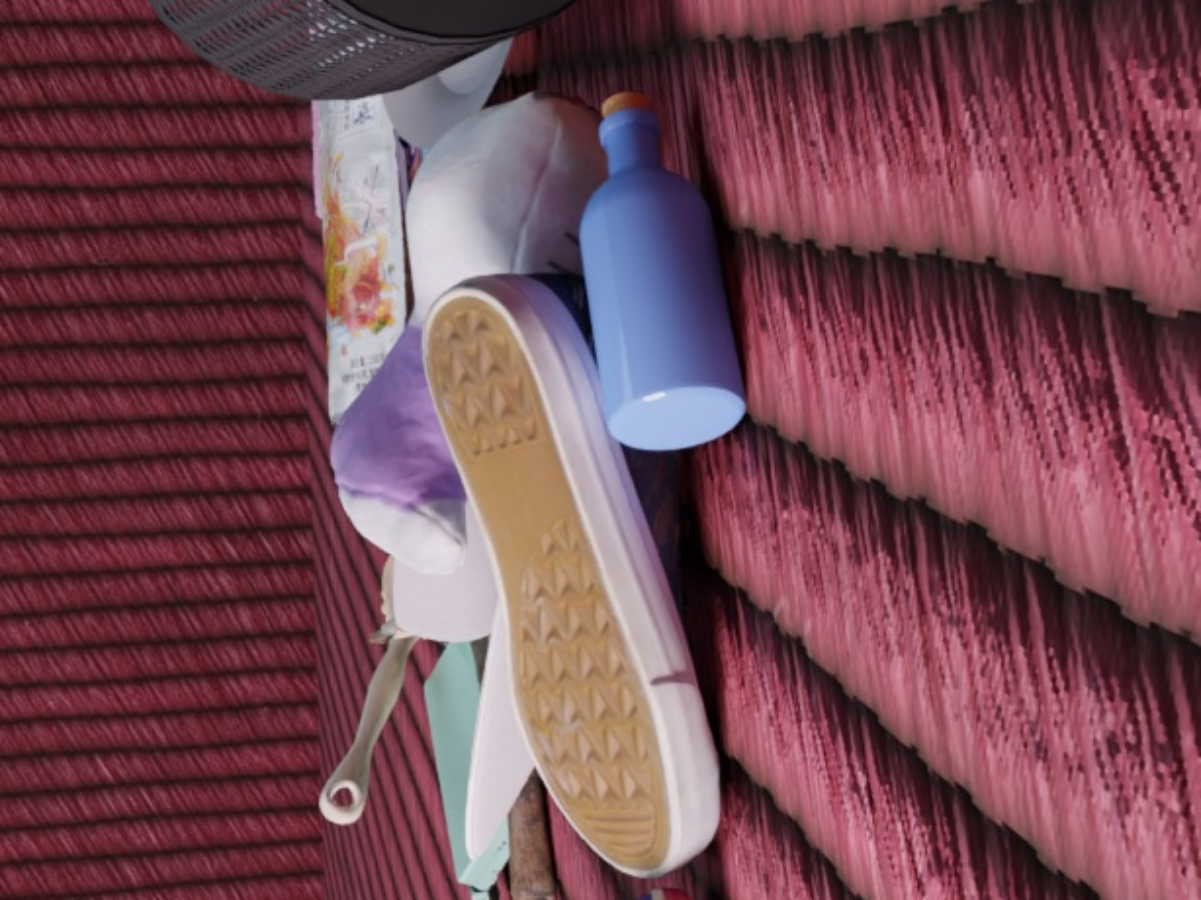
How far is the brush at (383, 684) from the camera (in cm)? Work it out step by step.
Edge pixels: (395, 563), (324, 818)
True size across the view ≈ 17.6 cm
Size in the image = √((395 − 324)² + (818 − 563)²) = 265 px
Focal length ≈ 1790 px
Depth = focal length × true size ÷ size in the image = 1790 × 17.6 ÷ 265 = 118.9 cm
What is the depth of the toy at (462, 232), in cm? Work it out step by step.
Edge pixels: (535, 95), (392, 557)
True size across the view ≈ 20.3 cm
Size in the image = √((535 − 392)² + (557 − 95)²) = 484 px
Depth = focal length × true size ÷ size in the image = 1790 × 20.3 ÷ 484 = 75.1 cm
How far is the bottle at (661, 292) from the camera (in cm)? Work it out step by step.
Edge pixels: (617, 93), (686, 449)
True size across the view ≈ 12.8 cm
Size in the image = √((686 − 617)² + (449 − 93)²) = 363 px
Depth = focal length × true size ÷ size in the image = 1790 × 12.8 ÷ 363 = 63.1 cm
